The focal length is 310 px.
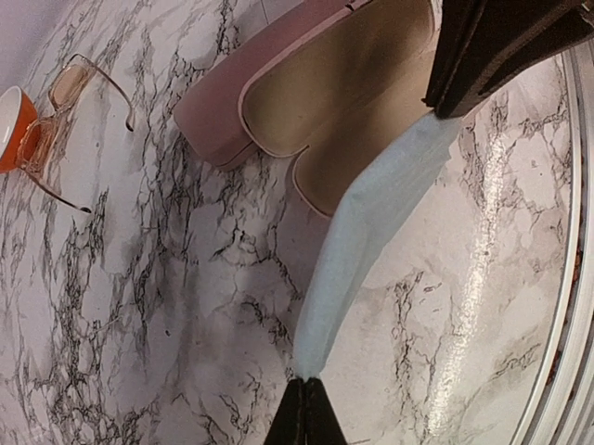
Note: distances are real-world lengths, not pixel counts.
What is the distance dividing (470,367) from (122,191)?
311 millimetres

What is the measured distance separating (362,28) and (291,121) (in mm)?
75

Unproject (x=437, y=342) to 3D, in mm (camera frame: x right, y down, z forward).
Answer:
(88, 74, 184)

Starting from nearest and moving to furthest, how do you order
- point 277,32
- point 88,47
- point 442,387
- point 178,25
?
point 442,387 < point 277,32 < point 178,25 < point 88,47

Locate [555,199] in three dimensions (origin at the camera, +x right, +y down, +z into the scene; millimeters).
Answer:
(184, -21, 177)

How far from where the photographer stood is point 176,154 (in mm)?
240

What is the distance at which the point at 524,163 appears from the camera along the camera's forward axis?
0.185 metres

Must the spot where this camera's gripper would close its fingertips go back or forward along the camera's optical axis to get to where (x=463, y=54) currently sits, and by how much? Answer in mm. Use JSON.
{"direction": "back", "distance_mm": 19}

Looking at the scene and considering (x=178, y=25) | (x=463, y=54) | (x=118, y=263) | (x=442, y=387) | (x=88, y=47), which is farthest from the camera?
(x=88, y=47)

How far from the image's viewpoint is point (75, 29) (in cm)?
32.0

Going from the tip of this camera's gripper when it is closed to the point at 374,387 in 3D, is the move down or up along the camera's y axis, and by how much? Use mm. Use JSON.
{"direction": "down", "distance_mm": 53}

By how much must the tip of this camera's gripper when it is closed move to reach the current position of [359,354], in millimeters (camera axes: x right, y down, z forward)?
(36, 29, 100)

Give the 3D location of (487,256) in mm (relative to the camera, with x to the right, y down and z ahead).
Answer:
(123, 18, 184)

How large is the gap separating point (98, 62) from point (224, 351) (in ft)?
1.167

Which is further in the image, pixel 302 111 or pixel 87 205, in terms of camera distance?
pixel 87 205

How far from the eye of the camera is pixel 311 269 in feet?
0.679

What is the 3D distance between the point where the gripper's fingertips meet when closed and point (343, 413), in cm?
12.4

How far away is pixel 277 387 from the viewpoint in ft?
0.657

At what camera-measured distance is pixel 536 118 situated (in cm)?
18.6

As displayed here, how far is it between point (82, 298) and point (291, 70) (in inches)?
10.68

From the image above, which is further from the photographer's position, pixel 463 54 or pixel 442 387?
pixel 442 387

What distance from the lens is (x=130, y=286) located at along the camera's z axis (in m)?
0.234

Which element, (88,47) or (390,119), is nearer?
(390,119)

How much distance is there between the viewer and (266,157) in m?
0.223

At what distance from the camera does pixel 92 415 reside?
0.229 meters

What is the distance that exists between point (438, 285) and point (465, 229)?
0.041 meters

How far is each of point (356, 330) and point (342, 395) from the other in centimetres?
4.7
